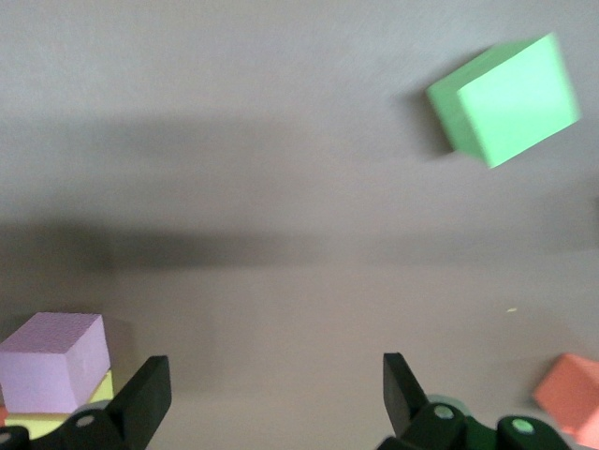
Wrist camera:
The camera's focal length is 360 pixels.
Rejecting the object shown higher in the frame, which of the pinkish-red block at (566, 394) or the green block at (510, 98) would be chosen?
The pinkish-red block
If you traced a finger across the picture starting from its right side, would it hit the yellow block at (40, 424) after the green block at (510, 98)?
Yes
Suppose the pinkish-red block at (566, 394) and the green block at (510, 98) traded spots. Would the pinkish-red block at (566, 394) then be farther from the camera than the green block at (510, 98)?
No
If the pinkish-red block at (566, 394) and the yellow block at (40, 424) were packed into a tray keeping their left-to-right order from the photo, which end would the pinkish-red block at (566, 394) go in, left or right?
Right
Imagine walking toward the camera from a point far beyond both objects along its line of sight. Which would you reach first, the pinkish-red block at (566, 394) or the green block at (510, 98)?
The pinkish-red block
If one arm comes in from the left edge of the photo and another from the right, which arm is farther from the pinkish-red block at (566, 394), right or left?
Left
